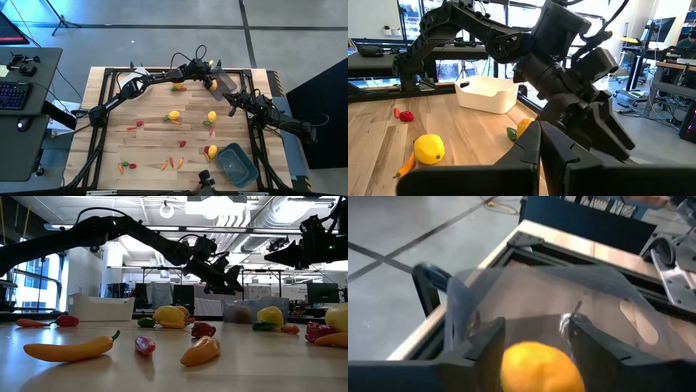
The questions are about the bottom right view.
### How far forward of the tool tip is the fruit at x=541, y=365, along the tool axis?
0.8 inches.

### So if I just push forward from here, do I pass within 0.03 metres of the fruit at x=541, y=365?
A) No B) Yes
A

